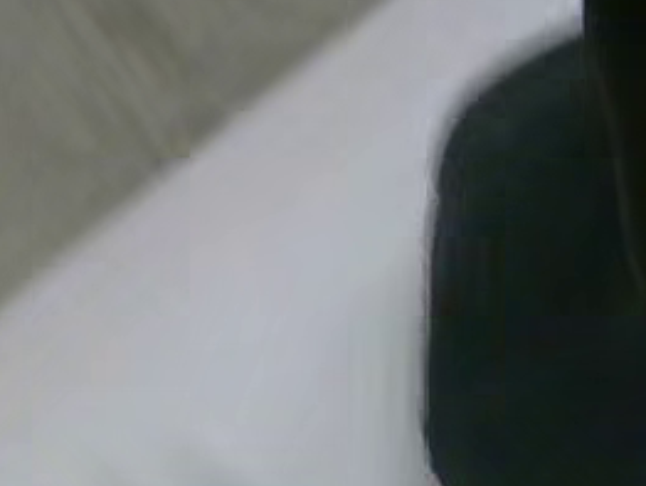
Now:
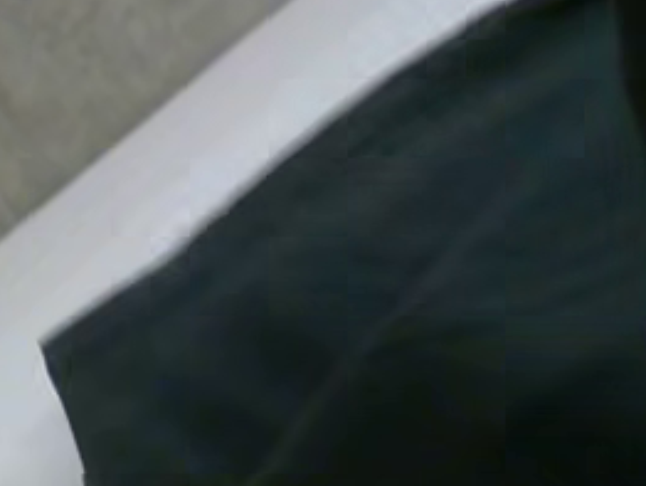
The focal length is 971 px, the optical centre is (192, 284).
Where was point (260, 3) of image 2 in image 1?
out of view
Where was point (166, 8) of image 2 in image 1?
out of view
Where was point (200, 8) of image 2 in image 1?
out of view
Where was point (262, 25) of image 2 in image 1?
out of view
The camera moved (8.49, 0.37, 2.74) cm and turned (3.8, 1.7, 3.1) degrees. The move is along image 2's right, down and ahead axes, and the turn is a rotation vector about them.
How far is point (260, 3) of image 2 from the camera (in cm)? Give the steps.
Match in image 1: out of view, so can't triangulate
Depth ≈ 75.4 cm
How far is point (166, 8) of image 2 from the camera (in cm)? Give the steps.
Match in image 1: out of view, so can't triangulate
Depth ≈ 71.7 cm
